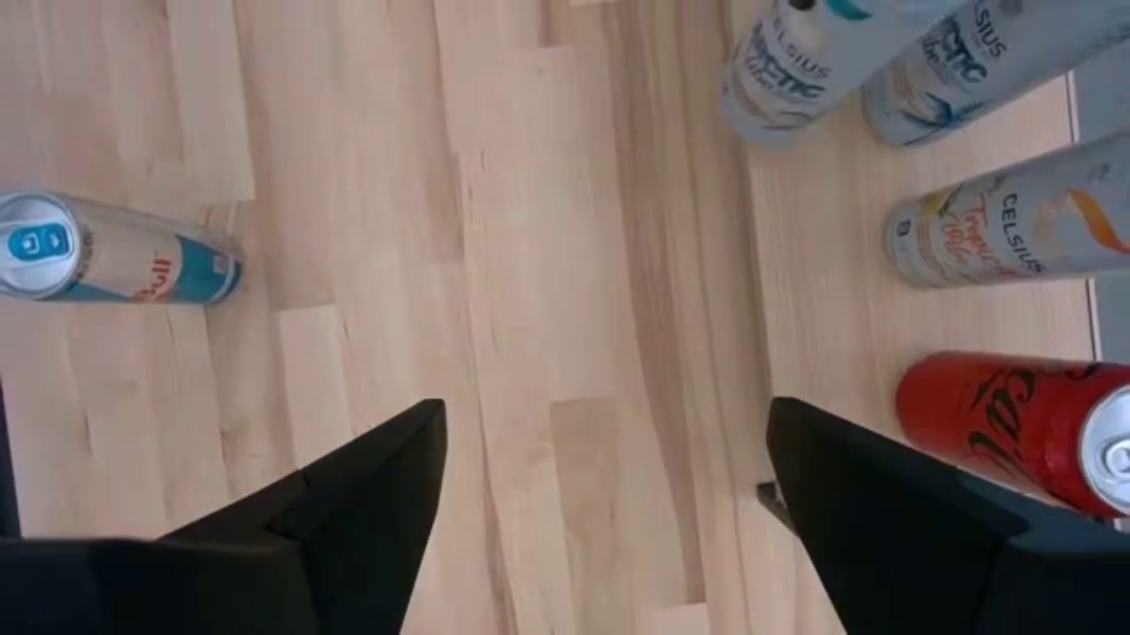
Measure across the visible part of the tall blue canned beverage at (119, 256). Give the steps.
Actual size ≈ 4.7 cm
Endpoints: (119, 300), (121, 208)
Size in pixels = √((121 − 119)² + (300 − 208)²) = 92 px
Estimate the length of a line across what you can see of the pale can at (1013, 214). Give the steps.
Actual size ≈ 5.1 cm
Endpoints: (1002, 170), (1031, 279)
Size in pixels = √((1031 − 1002)² + (279 − 170)²) = 113 px
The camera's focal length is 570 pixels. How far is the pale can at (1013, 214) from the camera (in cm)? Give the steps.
Depth = focal length × actual size ÷ size in pixels = 570 × 5.1 ÷ 113 = 25.7 cm
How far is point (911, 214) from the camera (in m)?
0.320
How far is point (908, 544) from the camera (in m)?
0.070
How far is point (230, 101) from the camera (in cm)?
39.2
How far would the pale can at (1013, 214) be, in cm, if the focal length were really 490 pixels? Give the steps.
Depth = focal length × actual size ÷ size in pixels = 490 × 5.1 ÷ 113 = 22.1 cm
